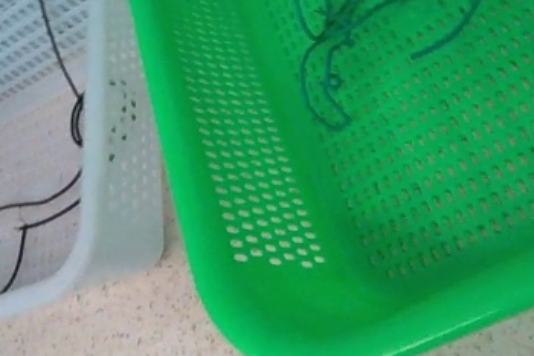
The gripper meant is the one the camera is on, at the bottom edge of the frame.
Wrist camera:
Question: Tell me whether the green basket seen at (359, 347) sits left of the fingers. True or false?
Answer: False.

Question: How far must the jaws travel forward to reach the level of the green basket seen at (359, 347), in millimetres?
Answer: 92

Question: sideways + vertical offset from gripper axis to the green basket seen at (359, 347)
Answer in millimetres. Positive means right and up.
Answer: [42, -94]

